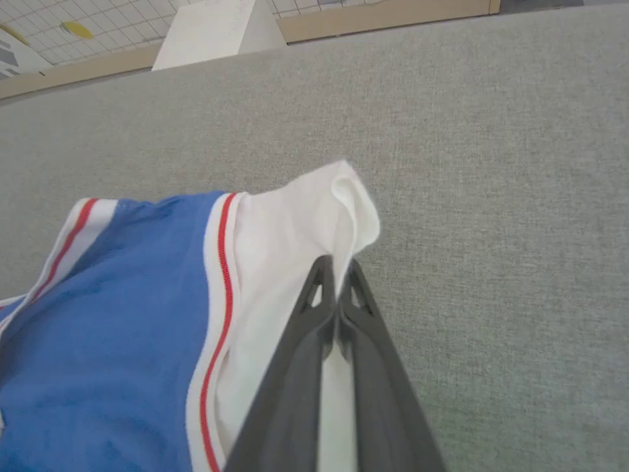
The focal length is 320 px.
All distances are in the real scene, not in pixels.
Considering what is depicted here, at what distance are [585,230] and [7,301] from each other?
338mm

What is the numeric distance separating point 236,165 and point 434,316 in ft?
0.496

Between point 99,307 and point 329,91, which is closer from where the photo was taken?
point 99,307

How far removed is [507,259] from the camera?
0.464ft

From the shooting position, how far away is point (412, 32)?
0.730 feet

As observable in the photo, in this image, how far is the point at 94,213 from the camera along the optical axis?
19.1cm

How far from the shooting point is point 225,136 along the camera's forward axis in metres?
0.230

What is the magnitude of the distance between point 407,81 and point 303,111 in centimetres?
7.0

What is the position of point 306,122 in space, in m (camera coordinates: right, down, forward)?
(-0.005, -0.074, 0.211)

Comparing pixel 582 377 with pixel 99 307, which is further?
pixel 99 307

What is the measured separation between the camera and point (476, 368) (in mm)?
130

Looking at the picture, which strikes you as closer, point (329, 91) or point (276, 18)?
point (329, 91)

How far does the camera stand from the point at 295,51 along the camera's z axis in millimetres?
254

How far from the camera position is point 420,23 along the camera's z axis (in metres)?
0.691

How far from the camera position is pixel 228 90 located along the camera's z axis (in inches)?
10.01

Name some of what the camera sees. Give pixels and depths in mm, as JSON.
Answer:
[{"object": "white box", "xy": [211, 29], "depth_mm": 684}]

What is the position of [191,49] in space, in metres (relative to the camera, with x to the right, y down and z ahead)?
(-0.259, -0.395, 0.682)

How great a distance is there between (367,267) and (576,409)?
97 millimetres
